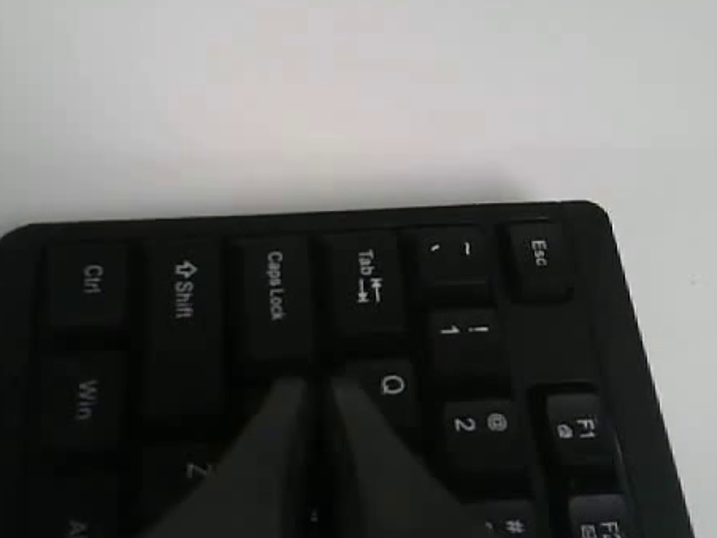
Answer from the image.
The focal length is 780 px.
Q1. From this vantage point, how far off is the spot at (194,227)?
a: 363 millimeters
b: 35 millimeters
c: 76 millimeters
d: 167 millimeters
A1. d: 167 millimeters

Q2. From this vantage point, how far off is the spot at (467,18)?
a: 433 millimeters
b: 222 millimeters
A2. b: 222 millimeters

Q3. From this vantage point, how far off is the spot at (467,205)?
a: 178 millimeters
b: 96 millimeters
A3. a: 178 millimeters

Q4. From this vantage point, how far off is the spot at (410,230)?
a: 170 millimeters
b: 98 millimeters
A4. a: 170 millimeters

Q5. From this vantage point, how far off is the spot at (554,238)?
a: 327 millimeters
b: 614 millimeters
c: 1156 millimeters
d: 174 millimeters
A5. d: 174 millimeters

